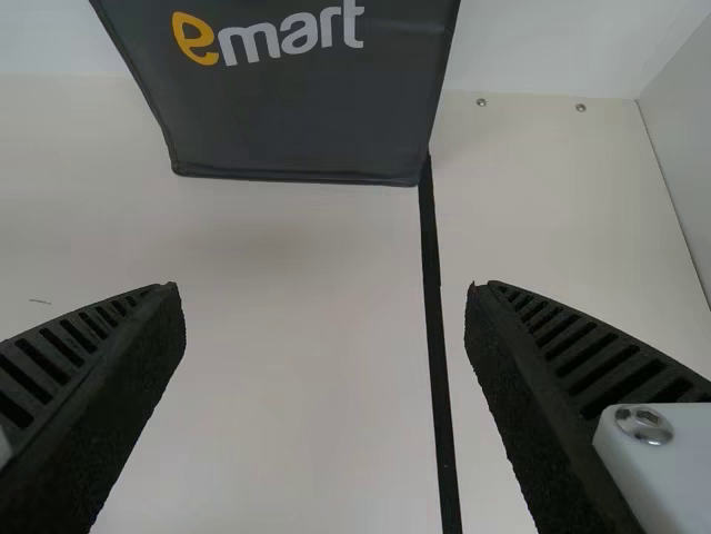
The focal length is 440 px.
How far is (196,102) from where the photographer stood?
41.8 centimetres

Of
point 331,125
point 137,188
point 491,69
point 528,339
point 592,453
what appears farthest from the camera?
point 491,69

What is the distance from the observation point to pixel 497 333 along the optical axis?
134 millimetres

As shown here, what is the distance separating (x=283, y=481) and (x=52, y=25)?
0.573 m

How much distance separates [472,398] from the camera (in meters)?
0.422

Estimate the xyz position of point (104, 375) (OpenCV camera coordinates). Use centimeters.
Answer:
(-6.3, 2.7, 10.9)

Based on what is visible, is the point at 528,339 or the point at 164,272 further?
the point at 164,272

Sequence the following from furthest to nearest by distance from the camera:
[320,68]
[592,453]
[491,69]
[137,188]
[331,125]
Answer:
[491,69]
[137,188]
[331,125]
[320,68]
[592,453]

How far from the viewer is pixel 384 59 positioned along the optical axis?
0.374m

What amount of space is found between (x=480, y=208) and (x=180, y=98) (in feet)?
1.130

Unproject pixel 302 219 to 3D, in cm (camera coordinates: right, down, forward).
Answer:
(-6.1, -5.3, 49.7)

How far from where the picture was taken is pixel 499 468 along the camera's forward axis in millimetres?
399

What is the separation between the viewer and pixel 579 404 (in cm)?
10.4

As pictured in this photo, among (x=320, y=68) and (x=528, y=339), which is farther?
(x=320, y=68)

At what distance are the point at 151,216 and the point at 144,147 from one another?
0.102 m

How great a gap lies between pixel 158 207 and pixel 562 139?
1.695ft

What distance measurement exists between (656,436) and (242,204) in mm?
469

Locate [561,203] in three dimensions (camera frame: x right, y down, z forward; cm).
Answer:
(25.0, -7.7, 53.0)

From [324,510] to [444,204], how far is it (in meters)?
0.345

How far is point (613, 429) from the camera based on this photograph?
88 mm

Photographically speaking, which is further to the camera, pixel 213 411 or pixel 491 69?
pixel 491 69

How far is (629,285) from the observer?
0.489m

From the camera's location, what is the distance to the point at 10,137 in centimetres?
52.9
